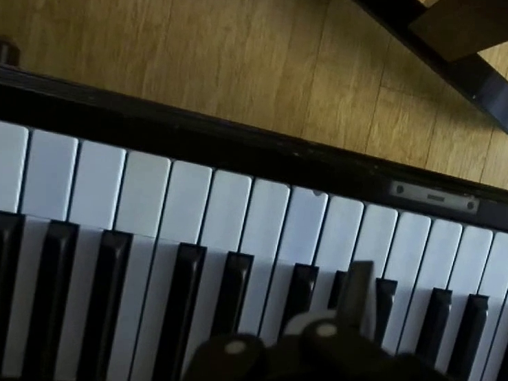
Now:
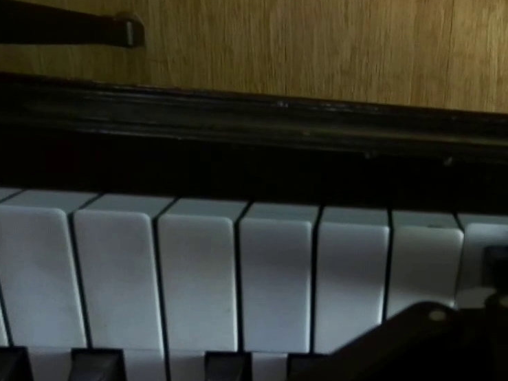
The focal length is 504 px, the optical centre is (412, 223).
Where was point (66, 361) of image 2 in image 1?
out of view
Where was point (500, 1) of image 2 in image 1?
[350, 91]
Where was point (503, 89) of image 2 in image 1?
hidden
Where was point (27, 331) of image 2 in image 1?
out of view
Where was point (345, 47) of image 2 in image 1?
[212, 103]
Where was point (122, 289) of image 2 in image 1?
out of view
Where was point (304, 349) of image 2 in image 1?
[59, 217]
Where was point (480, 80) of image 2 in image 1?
hidden
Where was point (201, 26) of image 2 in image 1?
[79, 62]
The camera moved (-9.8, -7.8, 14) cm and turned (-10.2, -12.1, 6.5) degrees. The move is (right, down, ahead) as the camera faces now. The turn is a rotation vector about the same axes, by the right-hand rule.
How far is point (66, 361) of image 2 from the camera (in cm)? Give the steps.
Same point in image 1: out of view, so can't triangulate
Depth by eye ~ 16.2 cm
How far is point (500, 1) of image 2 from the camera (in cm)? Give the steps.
Same point in image 1: (350, 91)
Lens distortion: small
Corrected for the turn = (350, 91) rotated by (10.2, 12.1, -6.5) degrees = (436, -7)
Parallax in x = 436 - 500 = -64 px
Pixels from centre = 436 - 412 = 24 px
Depth = (focal length * move right - pixels from centre * move ahead) / parallax = (504 * (-9.8) - 24 * 14) / (-64) = (-4939.2 - 336) / (-64) = -5275.2 / (-64) = 82.4 cm
